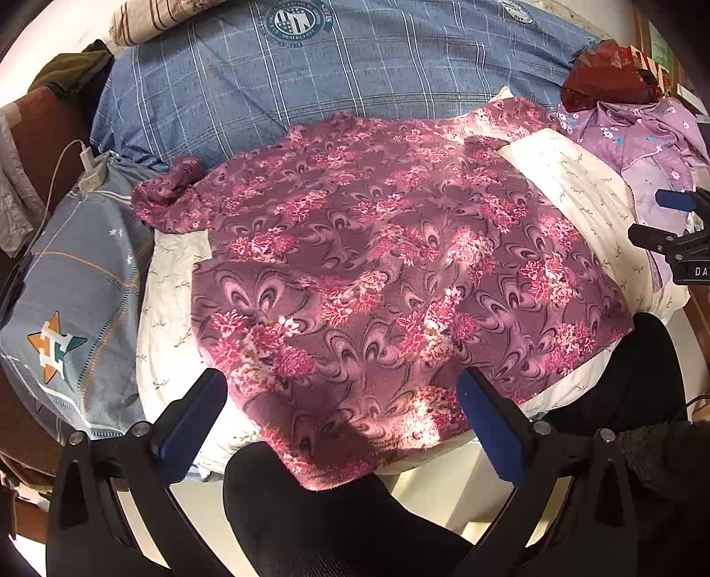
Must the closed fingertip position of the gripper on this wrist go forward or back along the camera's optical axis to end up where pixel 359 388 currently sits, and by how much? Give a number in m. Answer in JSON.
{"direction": "forward", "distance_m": 0.070}

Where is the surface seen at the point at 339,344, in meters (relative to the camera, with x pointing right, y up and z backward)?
(-0.003, -0.040, -0.204)

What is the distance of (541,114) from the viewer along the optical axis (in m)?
0.413

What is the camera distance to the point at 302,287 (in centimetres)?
19.5

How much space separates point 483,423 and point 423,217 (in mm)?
236

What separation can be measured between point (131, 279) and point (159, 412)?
21.1cm

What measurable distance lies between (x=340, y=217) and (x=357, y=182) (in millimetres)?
83

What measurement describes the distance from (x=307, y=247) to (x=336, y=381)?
0.140 meters

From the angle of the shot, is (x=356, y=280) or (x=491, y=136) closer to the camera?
(x=356, y=280)

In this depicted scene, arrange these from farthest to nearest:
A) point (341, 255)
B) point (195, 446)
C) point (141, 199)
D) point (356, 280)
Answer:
point (141, 199) → point (341, 255) → point (356, 280) → point (195, 446)

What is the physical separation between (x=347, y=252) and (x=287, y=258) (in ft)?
0.200

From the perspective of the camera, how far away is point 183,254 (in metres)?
0.345

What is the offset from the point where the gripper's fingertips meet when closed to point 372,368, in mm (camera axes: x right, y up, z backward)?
(23, -25, -74)

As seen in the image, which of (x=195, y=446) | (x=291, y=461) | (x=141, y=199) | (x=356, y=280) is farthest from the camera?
(x=141, y=199)

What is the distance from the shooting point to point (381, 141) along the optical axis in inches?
16.78

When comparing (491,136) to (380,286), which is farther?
(491,136)

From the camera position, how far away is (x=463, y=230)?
242 mm

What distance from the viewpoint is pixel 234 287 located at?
187 millimetres

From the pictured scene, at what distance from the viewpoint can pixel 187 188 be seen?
1.369 ft

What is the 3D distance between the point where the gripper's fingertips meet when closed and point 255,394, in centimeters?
7.7

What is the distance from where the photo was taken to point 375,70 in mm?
429

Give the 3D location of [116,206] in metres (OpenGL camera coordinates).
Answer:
(-0.424, 0.158, -0.360)

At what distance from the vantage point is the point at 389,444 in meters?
0.190

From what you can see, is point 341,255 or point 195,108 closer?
point 341,255

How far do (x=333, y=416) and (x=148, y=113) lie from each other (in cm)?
69.2

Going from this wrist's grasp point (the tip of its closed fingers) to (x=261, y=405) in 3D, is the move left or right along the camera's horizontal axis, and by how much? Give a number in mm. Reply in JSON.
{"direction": "left", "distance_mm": 55}

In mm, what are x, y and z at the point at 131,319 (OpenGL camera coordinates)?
(-280, -37, -278)
